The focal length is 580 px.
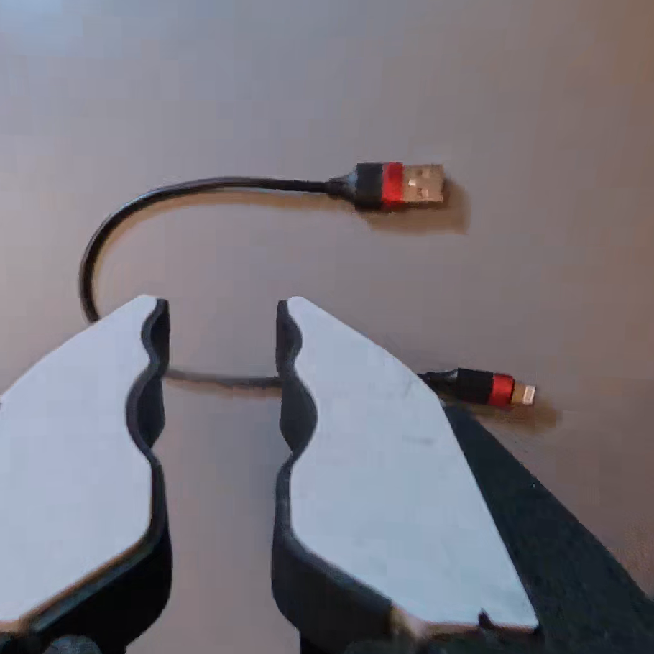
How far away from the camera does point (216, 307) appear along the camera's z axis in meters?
0.198

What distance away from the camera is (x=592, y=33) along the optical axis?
0.671 ft

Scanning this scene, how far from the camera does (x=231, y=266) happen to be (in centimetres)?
19.8

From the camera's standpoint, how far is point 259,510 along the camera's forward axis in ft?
0.655

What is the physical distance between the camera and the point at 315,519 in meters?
0.075

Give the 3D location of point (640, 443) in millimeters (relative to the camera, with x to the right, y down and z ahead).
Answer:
(95, 38, 206)

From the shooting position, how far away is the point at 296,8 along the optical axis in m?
0.199

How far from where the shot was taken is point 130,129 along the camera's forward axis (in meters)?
0.196

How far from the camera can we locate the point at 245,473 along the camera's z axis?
199 mm

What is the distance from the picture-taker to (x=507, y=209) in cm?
20.4
